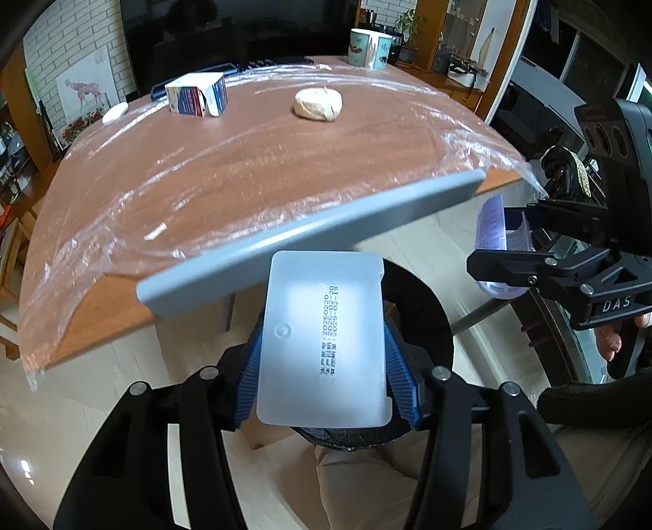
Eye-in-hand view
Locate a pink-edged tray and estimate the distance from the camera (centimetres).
I can't answer that: there isn't a pink-edged tray in the photo.
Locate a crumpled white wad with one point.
(318, 104)
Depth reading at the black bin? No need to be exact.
31 centimeters
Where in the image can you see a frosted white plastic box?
(324, 338)
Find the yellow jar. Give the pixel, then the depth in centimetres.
There isn't a yellow jar in this view.
